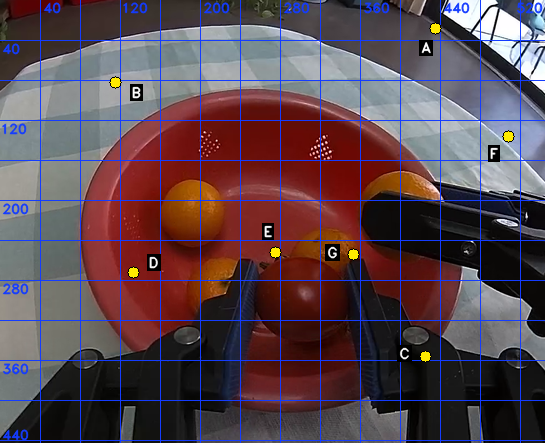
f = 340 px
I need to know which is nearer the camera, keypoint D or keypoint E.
Keypoint D sits closer.
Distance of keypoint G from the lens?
Keypoint G sits about 7.5 inches away.
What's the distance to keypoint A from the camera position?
Its depth is about 80.1 inches.
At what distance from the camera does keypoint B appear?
Estimated at 11.8 inches.
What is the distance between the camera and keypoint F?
Maybe 52.4 inches.
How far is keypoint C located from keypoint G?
About 4.8 inches, straight-line.
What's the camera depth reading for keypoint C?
Looks like 2.7 inches.
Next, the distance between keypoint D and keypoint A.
Approximately 104.9 inches.
